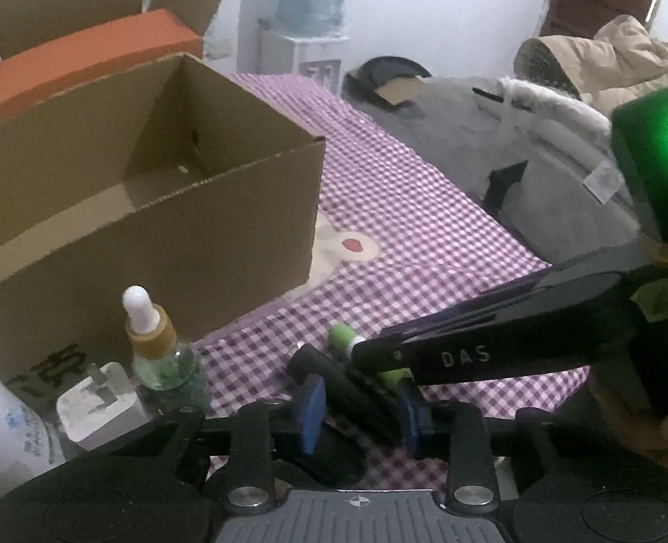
- Estimate the camera's range to the spot at (226, 363). Give it in mm.
- 218 mm.
- Estimate the camera's range to the spot at (581, 166). Give it in mm.
- 510 mm.
- Estimate the camera's range to the spot at (327, 429). Give it in mm.
- 186 mm.
- Estimate the camera's range to the spot at (474, 539). Give it in mm.
- 46 mm.
- Estimate the camera's range to the spot at (437, 134). Give it in mm.
- 1531 mm.
